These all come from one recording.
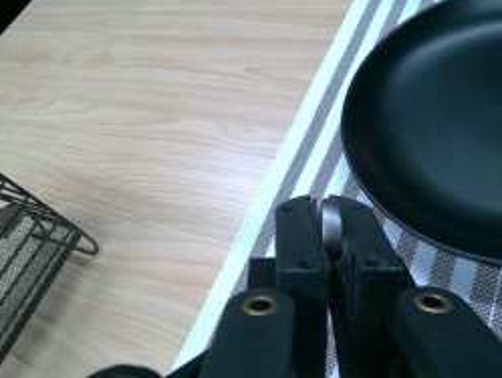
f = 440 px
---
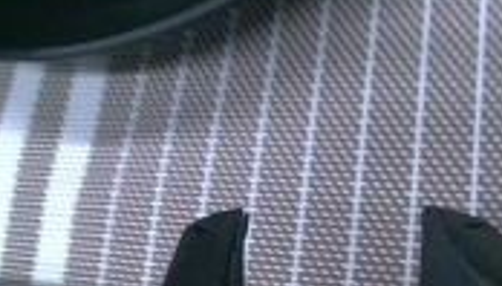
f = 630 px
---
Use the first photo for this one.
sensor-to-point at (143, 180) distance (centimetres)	36.5
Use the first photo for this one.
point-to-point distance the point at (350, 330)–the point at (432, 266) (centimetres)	18.0
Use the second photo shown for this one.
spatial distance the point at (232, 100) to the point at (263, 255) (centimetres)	4.2
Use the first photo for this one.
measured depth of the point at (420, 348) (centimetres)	6.0
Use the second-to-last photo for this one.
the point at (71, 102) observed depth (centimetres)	46.9
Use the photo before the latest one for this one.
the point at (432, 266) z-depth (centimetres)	23.8
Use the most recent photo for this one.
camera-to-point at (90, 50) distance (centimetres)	15.1
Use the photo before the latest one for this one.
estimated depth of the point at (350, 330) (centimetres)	8.0
